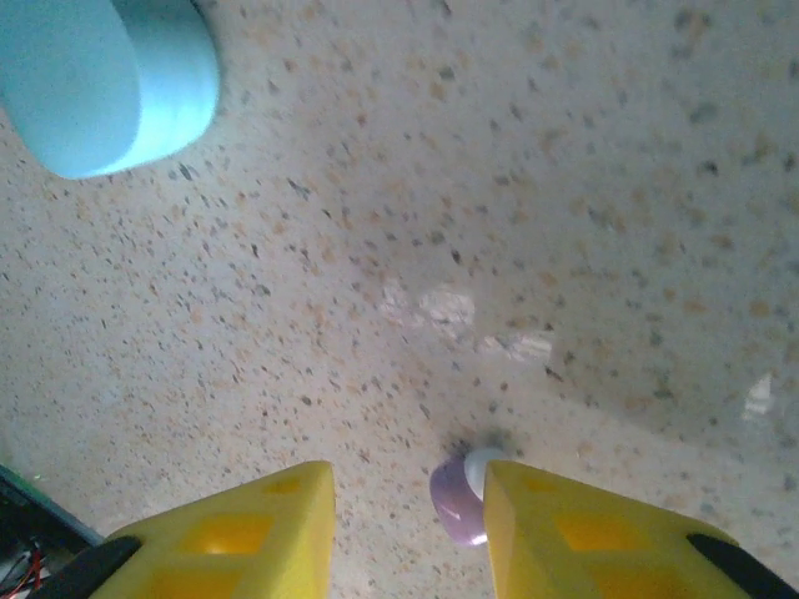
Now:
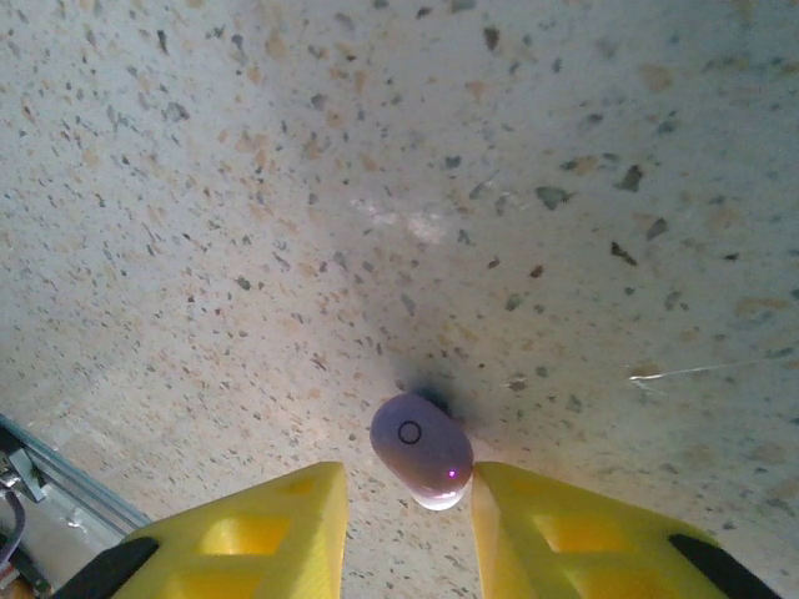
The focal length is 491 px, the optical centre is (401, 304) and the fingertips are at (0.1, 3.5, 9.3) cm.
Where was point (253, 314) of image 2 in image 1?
[314, 422]
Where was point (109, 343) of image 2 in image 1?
[193, 451]
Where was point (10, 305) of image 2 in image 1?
[110, 424]
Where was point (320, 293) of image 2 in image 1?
[363, 406]
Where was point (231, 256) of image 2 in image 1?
[297, 382]
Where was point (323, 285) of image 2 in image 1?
[365, 399]
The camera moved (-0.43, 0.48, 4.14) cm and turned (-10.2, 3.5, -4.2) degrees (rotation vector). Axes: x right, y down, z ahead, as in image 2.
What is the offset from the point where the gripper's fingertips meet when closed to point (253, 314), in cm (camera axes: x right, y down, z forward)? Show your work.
Same point in image 1: (314, 422)
Lens distortion: small
Without the rotation = (314, 422) rotated by (10.2, -3.5, 4.2) degrees = (280, 326)
Parallax in x = 280 - 253 = 27 px
Pixels from centre = 280 - 401 = -121 px
Depth = (focal length × move right - pixels from centre × move ahead) / parallax = (491 × (-0.43) - (-121) × 4.14) / 27 = (-211.13 - (-500.94)) / 27 = 289.81 / 27 = 10.7 cm
Right of the camera = (x - centre x) × depth / focal length = (253 - 401) × 10.7 / 491 = -3.2 cm
Down from the camera = (y - centre y) × depth / focal length = (314 - 304) × 10.7 / 491 = 0.2 cm
From the fingertips = (right, down, depth) - fingertips = (-3.2, 0.2, 10.7) - (0.1, 3.5, 9.3) = (-3.3, -3.3, 1.4) cm
Would closing now pinch that exact spot? no
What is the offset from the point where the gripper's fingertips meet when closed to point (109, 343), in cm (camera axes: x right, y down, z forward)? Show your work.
Same point in image 1: (193, 451)
Lens distortion: small
Without the rotation = (193, 451) rotated by (10.2, -3.5, 4.2) degrees = (157, 346)
Parallax in x = 157 - 109 = 48 px
Pixels from centre = 157 - 401 = -244 px
Depth = (focal length × move right - pixels from centre × move ahead) / parallax = (491 × (-0.43) - (-244) × 4.14) / 48 = (-211.13 - (-1010.16)) / 48 = 799.03 / 48 = 16.6 cm
Right of the camera = (x - centre x) × depth / focal length = (109 - 401) × 16.6 / 491 = -9.9 cm
Down from the camera = (y - centre y) × depth / focal length = (343 - 304) × 16.6 / 491 = 1.3 cm
From the fingertips = (right, down, depth) - fingertips = (-9.9, 1.3, 16.6) - (0.1, 3.5, 9.3) = (-10.0, -2.2, 7.3) cm
Would closing now pinch that exact spot? no
